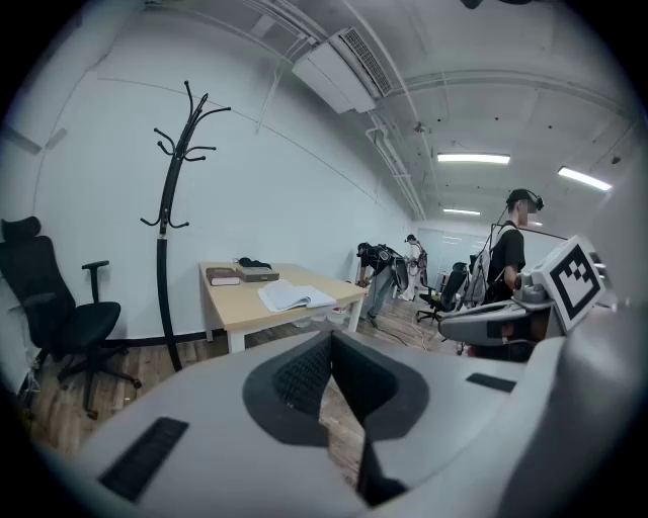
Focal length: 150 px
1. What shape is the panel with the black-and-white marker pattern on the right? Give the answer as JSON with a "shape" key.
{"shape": "square"}
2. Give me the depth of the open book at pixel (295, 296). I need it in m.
0.67 meters.
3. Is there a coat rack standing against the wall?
Yes, a tall black coat rack stands by the white wall.
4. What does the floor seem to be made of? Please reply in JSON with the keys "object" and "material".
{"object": "floor", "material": "wood or wood-look planks"}
